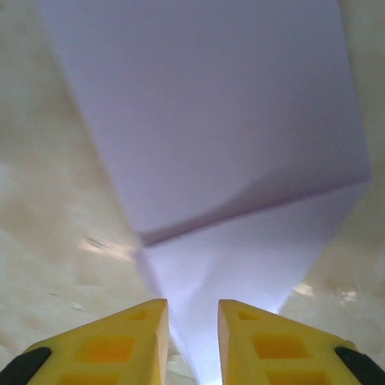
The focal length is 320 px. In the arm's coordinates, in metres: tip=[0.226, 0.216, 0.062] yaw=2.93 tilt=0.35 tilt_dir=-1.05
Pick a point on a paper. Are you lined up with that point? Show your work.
Paper: at (216, 136)
Spot straight below the gripper: (218, 256)
Error right in the picture ≈ -0.002 m
Error up in the picture ≈ 0.052 m
Picture right, in the arm's axes = (cos(yaw), sin(yaw)) = (cos(2.93), sin(2.93)) = (-0.978, 0.210)
Picture up, in the arm's axes = (-sin(yaw), cos(yaw)) = (-0.210, -0.978)
Move = error right * picture right + error up * picture up = -0.002 * (-0.978, 0.210) + 0.052 * (-0.210, -0.978) = (-0.009, -0.051) m
Target = tip + move = (0.226, 0.216) + (-0.009, -0.051) = (0.217, 0.165) m
Length of the move = sqrt((-0.009)^2 + (-0.051)^2) = 0.052 m
Lined up (within 0.02 m)? 0.052 >= 0.02, so no
